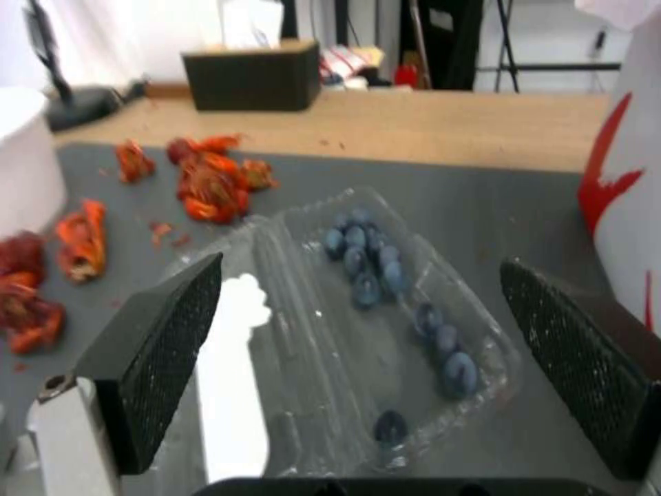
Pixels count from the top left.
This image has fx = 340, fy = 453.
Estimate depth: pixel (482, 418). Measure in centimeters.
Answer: 20.2
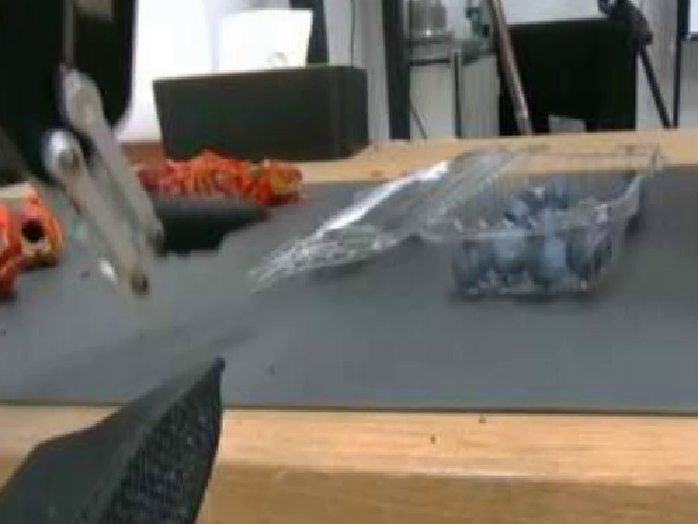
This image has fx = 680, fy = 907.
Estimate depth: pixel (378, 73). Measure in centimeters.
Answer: 149.7
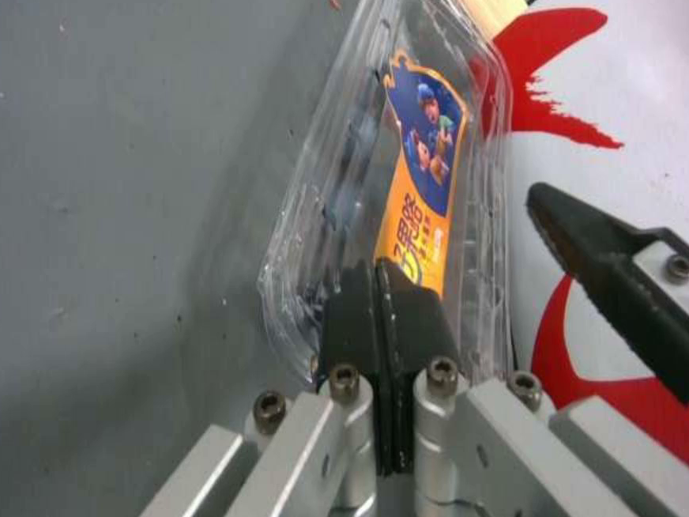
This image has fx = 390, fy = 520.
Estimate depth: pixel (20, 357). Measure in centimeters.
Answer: 8.2
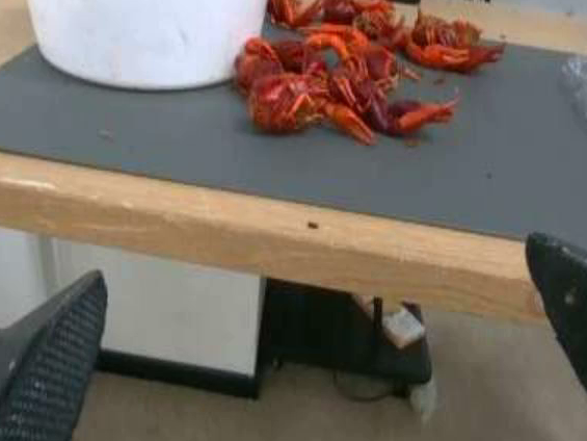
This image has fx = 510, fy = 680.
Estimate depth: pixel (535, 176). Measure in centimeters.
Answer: 34.5
